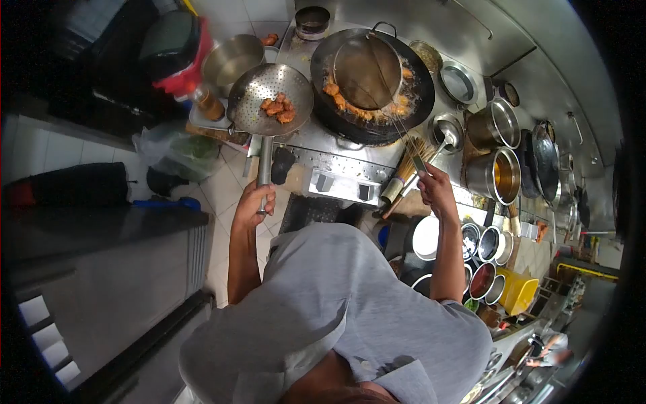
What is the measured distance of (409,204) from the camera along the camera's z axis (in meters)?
0.697

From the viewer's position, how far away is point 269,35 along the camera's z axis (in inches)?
39.67

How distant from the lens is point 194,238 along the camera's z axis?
3.581 feet

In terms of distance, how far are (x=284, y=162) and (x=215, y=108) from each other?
0.368m

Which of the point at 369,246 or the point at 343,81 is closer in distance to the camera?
the point at 369,246

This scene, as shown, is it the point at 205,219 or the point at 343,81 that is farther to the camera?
the point at 205,219

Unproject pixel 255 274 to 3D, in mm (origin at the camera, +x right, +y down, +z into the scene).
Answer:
(-144, 202, 462)

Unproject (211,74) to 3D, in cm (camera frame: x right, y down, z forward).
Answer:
(-43.4, -49.8, 69.1)

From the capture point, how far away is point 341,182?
72.0 cm

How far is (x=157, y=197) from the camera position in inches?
49.80

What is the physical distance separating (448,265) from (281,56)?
0.944 meters

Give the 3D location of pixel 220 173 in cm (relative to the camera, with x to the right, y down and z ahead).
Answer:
(-68.4, -13.3, 139.4)

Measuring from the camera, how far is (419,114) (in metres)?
0.626

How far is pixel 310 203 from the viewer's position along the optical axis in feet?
4.554

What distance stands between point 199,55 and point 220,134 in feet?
1.448

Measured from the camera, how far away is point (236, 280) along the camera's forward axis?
0.418 meters

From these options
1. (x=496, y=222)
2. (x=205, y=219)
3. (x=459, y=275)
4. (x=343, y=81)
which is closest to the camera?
(x=459, y=275)

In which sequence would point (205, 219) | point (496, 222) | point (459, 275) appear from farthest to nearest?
point (205, 219), point (496, 222), point (459, 275)

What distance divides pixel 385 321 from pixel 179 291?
4.289ft

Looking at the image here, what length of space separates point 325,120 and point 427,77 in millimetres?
444

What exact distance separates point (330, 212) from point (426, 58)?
1094 mm

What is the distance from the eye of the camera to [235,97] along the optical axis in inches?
21.24

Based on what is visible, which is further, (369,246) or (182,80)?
(182,80)
